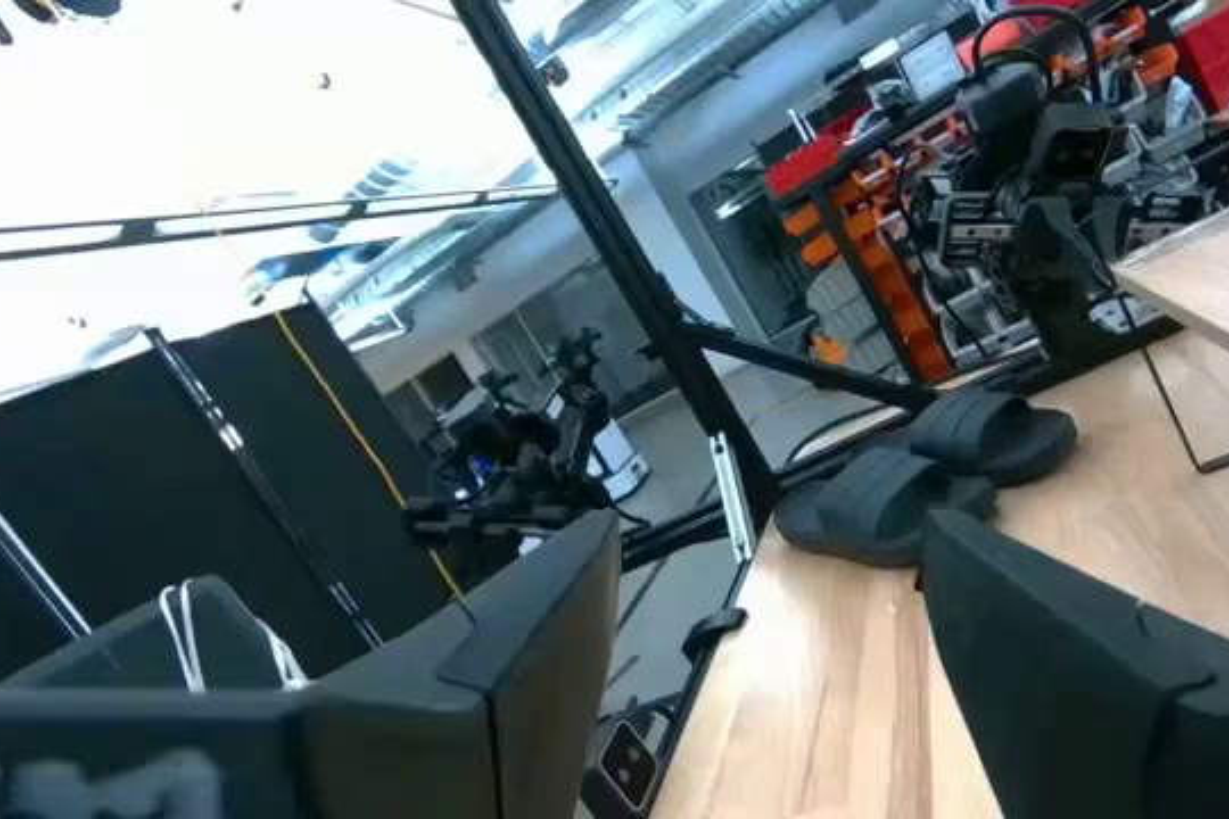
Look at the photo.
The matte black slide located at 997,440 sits 60.2 centimetres from the camera.
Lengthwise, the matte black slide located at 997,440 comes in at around 12.4 centimetres.
